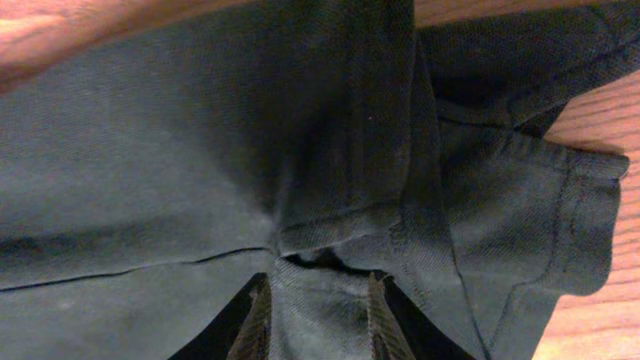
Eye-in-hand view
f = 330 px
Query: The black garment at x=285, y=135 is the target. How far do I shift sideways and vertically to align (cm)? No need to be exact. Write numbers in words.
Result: one centimetre left and three centimetres up
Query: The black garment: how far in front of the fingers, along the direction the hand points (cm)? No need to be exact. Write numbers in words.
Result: five centimetres
